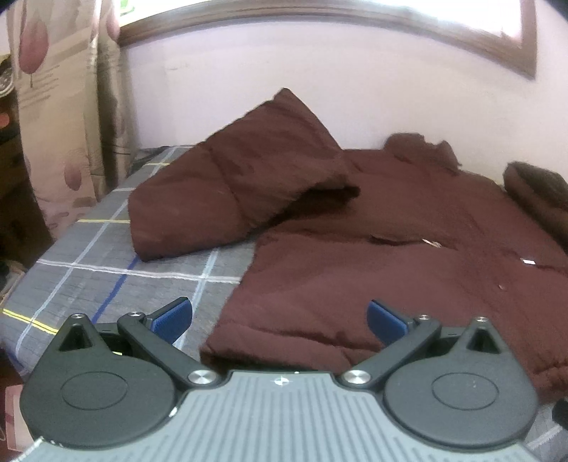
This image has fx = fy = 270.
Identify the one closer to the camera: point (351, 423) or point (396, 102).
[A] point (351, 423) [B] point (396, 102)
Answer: A
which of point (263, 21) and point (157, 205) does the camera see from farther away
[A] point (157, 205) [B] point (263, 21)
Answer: B
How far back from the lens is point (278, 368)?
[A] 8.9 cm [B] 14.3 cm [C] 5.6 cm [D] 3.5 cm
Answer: B
